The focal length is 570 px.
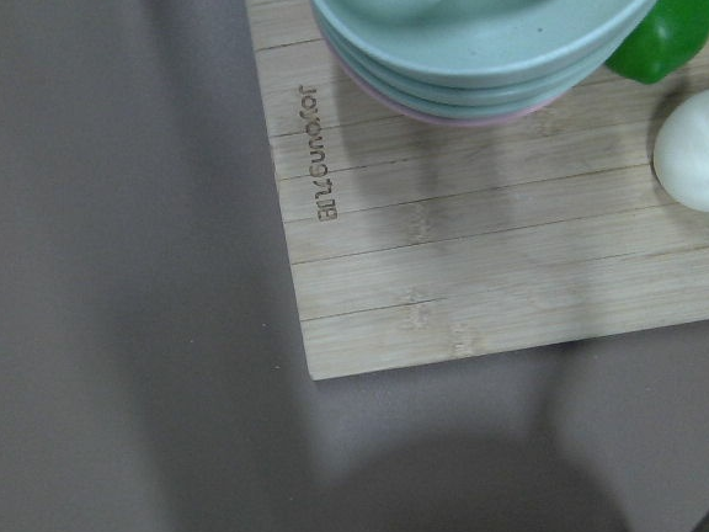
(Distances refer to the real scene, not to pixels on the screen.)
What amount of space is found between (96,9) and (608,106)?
0.28 metres

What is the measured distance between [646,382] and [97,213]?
1.058 feet

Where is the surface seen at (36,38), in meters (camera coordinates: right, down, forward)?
(-0.176, -0.126, 0.314)

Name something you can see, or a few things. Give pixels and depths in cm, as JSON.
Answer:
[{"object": "wooden board", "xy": [474, 262], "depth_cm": 30.1}]

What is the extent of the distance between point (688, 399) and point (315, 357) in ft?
0.69

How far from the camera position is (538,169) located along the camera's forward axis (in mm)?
298

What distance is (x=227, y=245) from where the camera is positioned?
0.32m

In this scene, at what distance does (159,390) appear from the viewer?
325 millimetres

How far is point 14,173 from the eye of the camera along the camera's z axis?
0.32 metres

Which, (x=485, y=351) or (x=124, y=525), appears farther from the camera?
(x=124, y=525)

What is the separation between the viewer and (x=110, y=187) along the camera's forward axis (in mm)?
318

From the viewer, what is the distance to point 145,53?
0.31 meters

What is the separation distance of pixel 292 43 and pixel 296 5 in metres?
0.02

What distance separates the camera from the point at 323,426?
1.065 feet

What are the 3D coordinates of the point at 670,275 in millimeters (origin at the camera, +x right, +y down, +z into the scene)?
(167, 5, 301)

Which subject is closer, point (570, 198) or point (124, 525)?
point (570, 198)

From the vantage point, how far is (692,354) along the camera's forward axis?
0.32 m

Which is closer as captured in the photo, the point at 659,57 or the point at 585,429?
the point at 659,57
